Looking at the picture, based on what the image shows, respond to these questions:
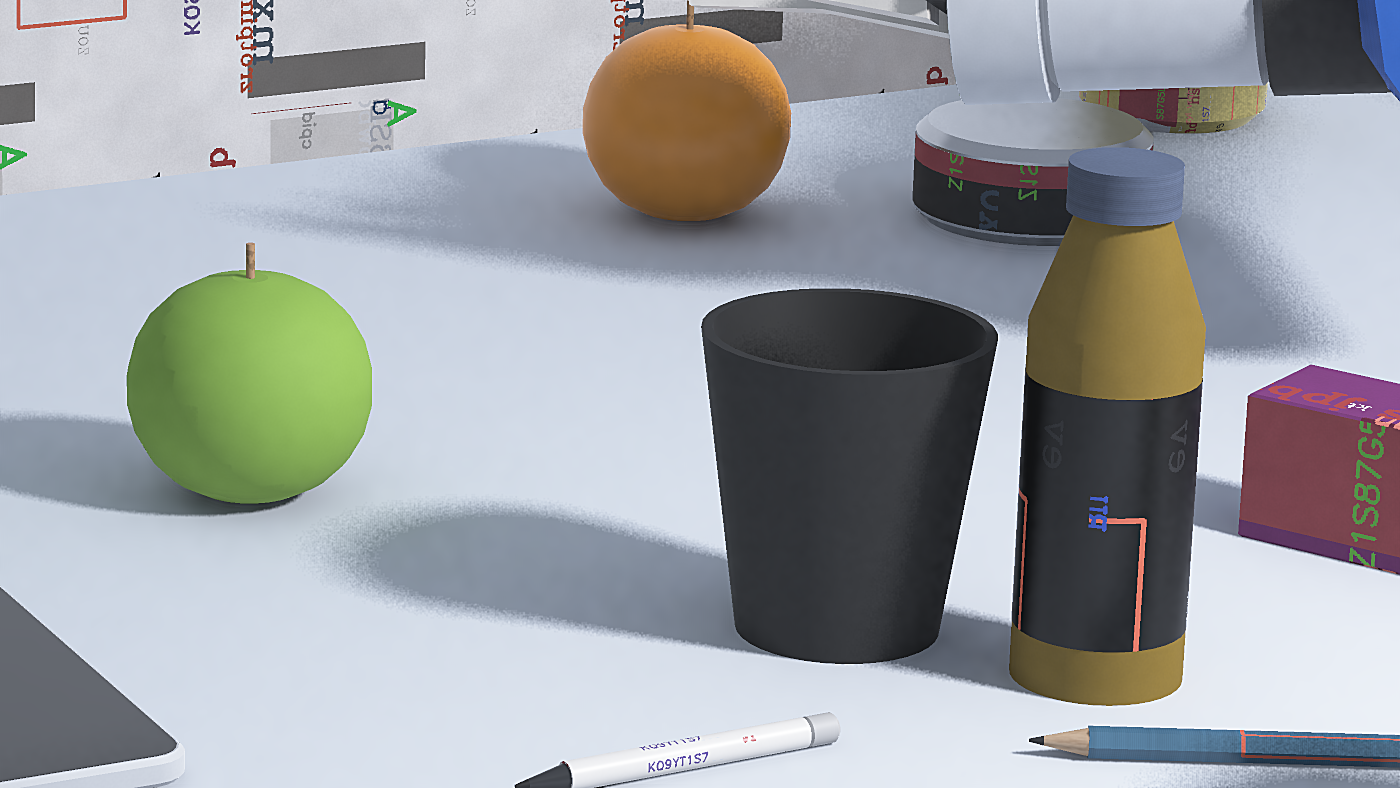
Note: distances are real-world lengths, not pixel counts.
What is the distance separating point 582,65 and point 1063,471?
0.886 metres

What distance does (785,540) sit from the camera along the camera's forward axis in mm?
1272

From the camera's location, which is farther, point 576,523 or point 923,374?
point 576,523

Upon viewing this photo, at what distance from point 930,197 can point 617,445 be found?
27.9 cm

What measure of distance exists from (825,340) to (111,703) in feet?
0.759

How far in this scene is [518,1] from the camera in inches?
81.79

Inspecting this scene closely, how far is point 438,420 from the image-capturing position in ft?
4.836

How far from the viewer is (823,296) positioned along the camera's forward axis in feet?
4.329

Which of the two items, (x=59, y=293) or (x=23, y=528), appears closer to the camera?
(x=23, y=528)

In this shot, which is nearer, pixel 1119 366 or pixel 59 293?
pixel 1119 366

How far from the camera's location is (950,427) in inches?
49.83

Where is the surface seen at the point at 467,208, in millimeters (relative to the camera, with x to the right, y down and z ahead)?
(-83, -66, 1709)

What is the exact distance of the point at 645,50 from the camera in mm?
1677

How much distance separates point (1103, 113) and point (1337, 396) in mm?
364

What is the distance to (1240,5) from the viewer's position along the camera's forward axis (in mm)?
1487

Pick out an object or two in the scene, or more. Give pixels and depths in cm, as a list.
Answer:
- can (1010, 165): 167.4 cm
- bottle (1109, 442): 123.8 cm

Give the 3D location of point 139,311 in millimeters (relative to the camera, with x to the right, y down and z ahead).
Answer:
(-184, -27, 1574)

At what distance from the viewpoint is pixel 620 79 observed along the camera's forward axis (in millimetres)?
1674
